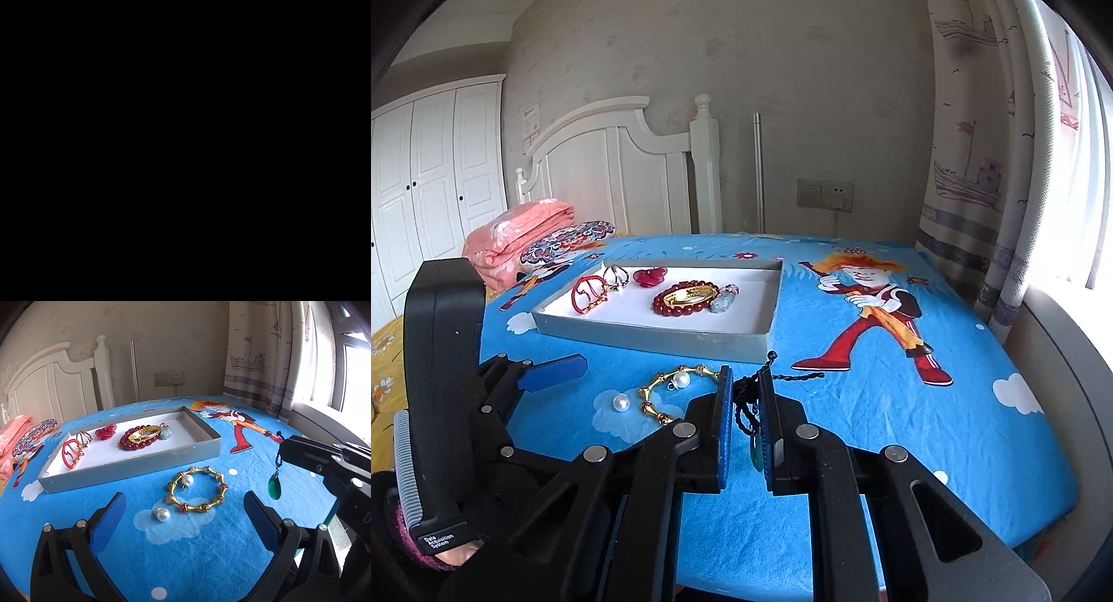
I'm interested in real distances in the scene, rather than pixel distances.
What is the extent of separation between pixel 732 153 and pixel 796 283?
26.28 inches

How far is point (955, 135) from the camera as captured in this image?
14.12 inches

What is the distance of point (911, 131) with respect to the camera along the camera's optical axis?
60.1cm

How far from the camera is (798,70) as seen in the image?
636mm

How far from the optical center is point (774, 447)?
0.069 m

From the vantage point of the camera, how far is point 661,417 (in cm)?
19.0

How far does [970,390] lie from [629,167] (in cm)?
119.8

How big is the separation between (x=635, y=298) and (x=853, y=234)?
701 millimetres

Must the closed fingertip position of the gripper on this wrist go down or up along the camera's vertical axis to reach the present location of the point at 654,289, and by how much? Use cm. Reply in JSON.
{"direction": "up", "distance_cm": 6.0}

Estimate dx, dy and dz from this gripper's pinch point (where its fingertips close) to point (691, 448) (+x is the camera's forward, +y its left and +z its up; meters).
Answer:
(-0.059, 0.015, -0.002)

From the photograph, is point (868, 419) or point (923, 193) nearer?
point (868, 419)

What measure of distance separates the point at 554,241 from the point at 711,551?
0.976 meters

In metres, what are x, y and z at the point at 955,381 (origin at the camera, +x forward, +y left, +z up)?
(0.199, -0.189, -0.067)

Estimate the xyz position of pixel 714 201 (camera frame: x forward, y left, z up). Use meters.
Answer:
(0.903, 0.097, 0.347)

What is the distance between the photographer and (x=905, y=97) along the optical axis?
0.556m

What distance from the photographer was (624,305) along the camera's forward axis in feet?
1.131

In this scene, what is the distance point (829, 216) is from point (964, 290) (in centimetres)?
49.3

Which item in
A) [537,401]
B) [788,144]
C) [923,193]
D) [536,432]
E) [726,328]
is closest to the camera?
[536,432]

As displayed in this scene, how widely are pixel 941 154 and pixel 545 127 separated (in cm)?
187.0

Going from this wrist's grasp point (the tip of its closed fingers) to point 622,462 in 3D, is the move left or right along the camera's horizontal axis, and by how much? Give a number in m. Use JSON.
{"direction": "left", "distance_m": 0.034}

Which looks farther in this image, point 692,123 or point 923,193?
point 692,123

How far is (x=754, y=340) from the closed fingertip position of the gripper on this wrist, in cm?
10.1

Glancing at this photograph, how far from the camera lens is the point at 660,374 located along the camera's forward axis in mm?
224

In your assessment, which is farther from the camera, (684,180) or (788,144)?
(684,180)

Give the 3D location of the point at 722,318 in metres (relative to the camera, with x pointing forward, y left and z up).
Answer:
(0.308, 0.023, -0.014)

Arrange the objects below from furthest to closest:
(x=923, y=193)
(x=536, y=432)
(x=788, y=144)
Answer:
(x=788, y=144) → (x=923, y=193) → (x=536, y=432)

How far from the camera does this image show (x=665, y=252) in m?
0.530
